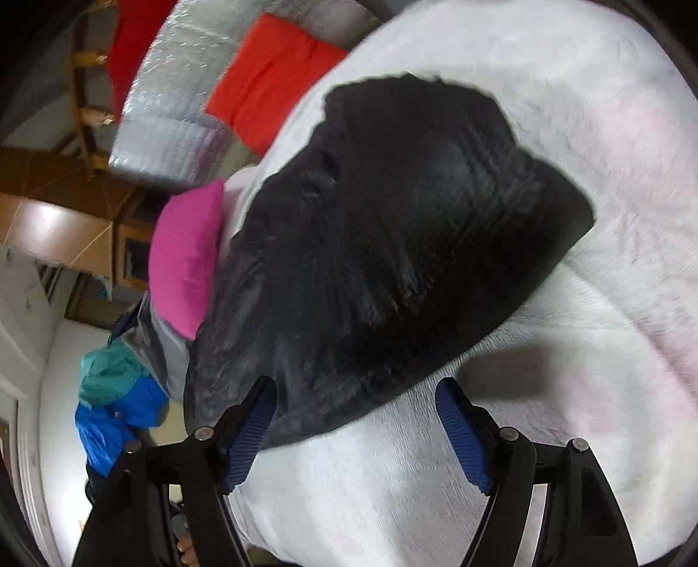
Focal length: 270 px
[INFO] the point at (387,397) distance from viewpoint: 15.1 centimeters
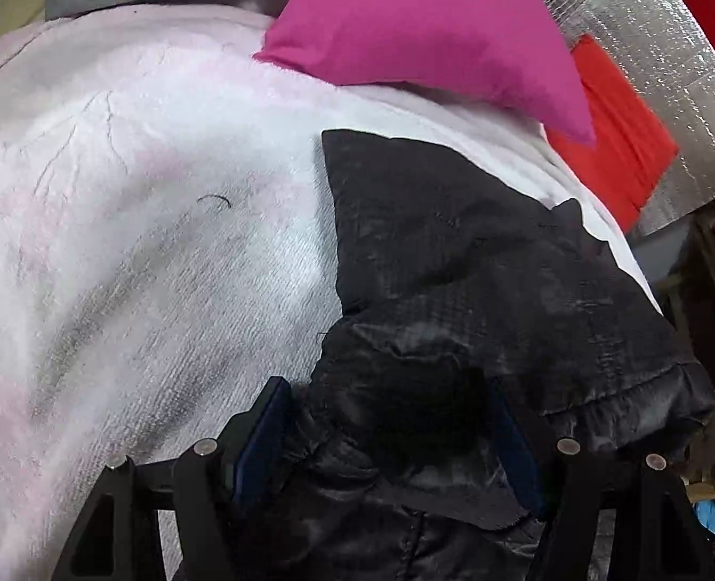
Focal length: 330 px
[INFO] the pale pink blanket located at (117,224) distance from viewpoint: 12.6 centimeters
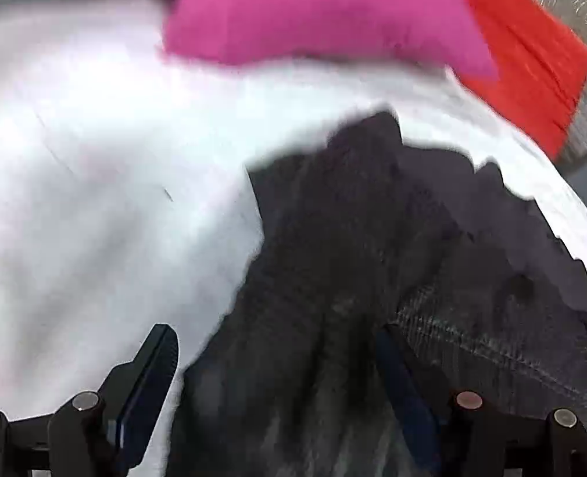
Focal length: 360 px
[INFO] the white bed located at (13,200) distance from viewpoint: 16.1 centimeters
